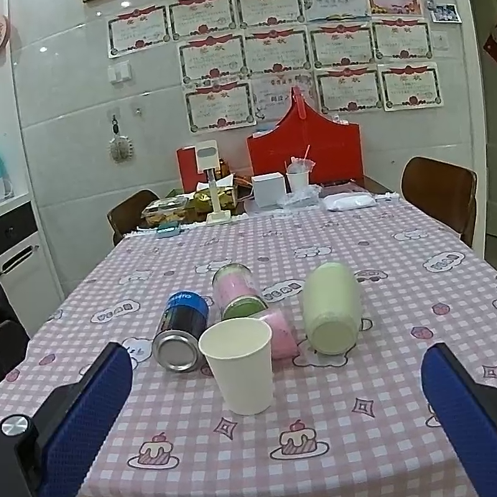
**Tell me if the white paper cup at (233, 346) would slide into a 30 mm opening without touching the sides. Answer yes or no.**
no

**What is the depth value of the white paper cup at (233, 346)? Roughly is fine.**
approximately 367 mm

